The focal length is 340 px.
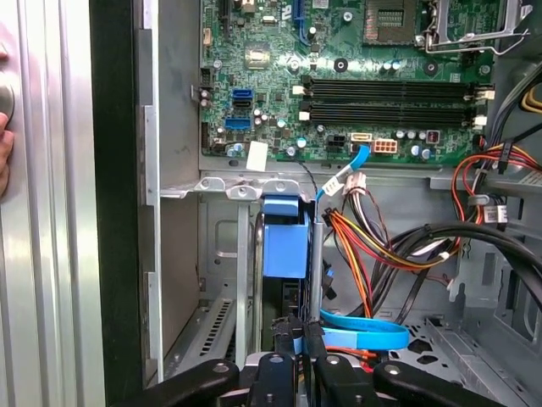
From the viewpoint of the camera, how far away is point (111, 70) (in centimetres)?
14.2

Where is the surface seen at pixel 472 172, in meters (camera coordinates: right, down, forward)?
(0.175, -0.030, 0.287)

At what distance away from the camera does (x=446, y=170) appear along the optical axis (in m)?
0.30

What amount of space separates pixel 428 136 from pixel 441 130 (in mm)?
14

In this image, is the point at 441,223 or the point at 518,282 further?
the point at 518,282

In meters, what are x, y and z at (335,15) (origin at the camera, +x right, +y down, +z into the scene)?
(0.055, -0.161, 0.279)

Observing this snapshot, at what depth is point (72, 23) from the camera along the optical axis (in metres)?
0.31

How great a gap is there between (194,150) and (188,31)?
3.70 inches

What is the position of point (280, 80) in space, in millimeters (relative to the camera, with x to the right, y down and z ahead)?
(9, -110, 288)

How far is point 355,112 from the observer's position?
11.19 inches

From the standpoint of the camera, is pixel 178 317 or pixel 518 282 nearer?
pixel 178 317

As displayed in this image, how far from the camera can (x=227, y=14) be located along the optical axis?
11.00 inches

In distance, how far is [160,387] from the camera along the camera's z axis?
0.320 ft

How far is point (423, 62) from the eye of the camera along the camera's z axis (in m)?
0.28

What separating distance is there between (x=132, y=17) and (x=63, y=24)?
236mm

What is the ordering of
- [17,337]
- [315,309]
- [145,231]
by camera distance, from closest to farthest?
[145,231]
[315,309]
[17,337]

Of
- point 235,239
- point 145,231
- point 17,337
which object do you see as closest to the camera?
point 145,231

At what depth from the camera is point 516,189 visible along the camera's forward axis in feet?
0.77

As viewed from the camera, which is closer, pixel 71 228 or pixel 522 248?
pixel 522 248

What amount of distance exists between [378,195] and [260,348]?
0.19 metres

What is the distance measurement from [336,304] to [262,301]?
0.17 meters

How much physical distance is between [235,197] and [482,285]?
0.22 m

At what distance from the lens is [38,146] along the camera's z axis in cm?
32.7
